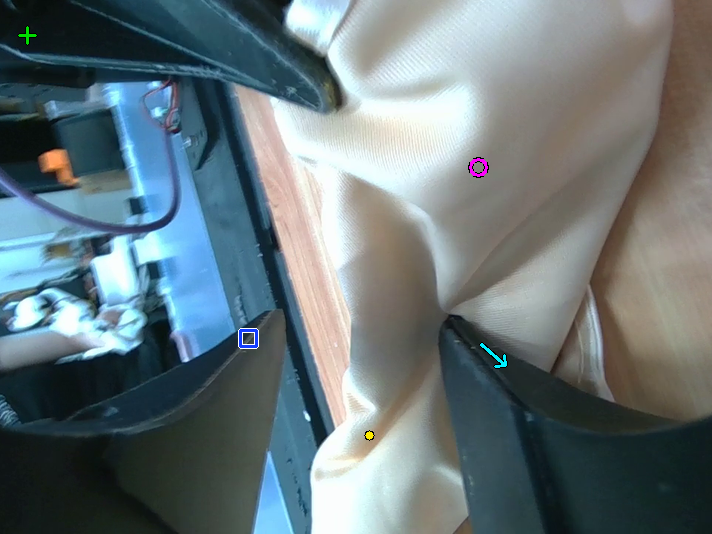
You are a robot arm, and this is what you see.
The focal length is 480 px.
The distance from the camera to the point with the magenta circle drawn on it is 9 cm.
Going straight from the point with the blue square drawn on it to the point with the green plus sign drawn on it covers 9 cm.
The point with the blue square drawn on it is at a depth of 11 cm.
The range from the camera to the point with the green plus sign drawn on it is 11 cm.
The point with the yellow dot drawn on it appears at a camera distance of 14 cm.
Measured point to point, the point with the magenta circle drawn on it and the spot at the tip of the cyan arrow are 4 cm apart.
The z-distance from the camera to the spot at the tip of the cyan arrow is 10 cm.
